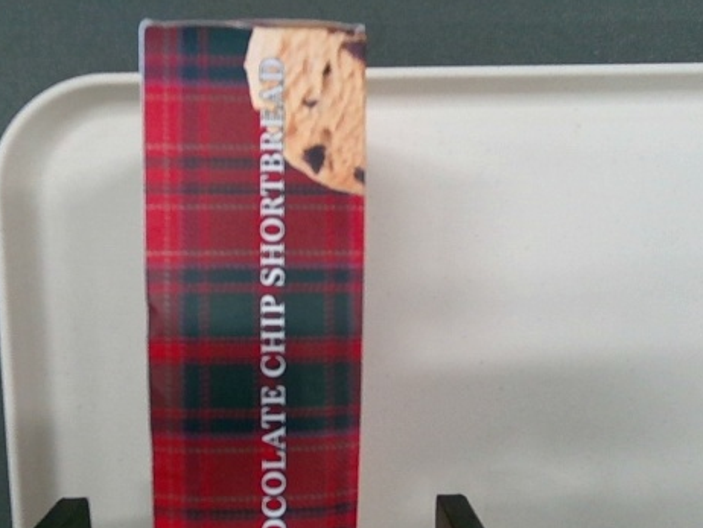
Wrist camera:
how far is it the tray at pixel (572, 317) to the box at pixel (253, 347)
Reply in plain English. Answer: The segment joining the tray at pixel (572, 317) and the box at pixel (253, 347) has a length of 12.3 centimetres.
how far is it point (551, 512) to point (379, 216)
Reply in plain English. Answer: The segment joining point (551, 512) and point (379, 216) has a length of 11.3 centimetres.
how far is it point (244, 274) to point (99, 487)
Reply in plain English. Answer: The segment joining point (244, 274) and point (99, 487) has a length of 10.5 centimetres.
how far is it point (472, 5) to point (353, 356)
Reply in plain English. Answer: The segment joining point (472, 5) and point (353, 356) has a length of 13.5 centimetres.
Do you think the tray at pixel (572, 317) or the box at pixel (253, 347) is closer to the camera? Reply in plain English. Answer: Weighing the tray at pixel (572, 317) against the box at pixel (253, 347) for camera distance, the nearer is the box.
